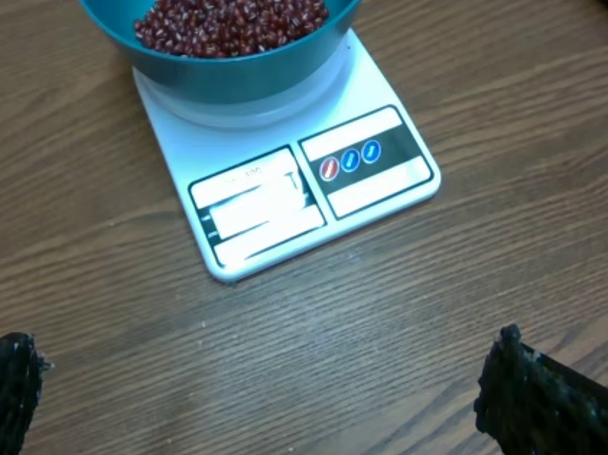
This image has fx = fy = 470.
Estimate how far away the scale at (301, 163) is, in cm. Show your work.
Actual size: about 15.2 cm
Edge pixels: (174, 181), (392, 89)
Apparent size = sqrt((392 - 174)^2 + (181 - 89)^2) = 237 px
Distance from the camera = focal length * actual size / apparent size = 470 * 15.2 / 237 = 30.1 cm
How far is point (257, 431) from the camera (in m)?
0.25
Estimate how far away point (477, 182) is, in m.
0.30
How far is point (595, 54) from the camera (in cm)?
33.9
